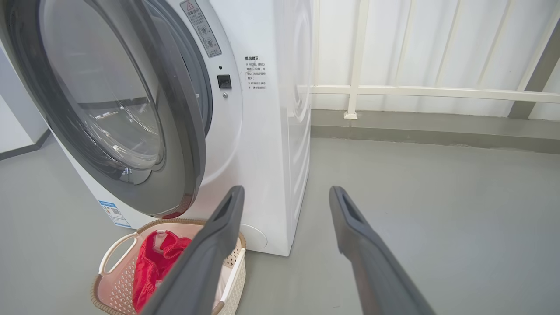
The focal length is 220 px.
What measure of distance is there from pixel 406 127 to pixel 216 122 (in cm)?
94.6

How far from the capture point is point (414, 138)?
1.00 metres

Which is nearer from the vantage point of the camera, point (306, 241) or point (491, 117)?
point (306, 241)

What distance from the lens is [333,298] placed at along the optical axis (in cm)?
44.9

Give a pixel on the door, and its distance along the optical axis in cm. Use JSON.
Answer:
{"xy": [192, 131], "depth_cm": 24.5}

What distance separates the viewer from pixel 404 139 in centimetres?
102.4

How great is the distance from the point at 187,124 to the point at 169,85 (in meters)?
0.04

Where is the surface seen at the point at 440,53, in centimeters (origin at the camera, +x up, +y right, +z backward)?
(45.3, 70.2, -90.6)

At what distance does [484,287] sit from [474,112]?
0.96m

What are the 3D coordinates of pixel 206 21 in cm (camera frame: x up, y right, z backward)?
(19.3, -10.3, -29.9)

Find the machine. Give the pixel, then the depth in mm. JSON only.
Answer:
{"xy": [271, 145], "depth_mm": 360}

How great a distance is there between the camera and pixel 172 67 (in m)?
0.21

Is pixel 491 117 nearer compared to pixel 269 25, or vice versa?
pixel 269 25

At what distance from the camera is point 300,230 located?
24.18 inches

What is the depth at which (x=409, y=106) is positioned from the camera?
1106 mm

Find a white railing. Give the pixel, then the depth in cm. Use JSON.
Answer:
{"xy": [429, 92], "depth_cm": 96.3}

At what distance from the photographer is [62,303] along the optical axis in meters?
0.47

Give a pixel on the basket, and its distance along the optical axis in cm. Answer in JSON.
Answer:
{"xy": [145, 227], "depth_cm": 49.4}

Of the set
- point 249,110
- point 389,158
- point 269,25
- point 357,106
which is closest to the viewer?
point 269,25

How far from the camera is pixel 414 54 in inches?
36.72

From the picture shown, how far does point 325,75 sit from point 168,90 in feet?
3.18
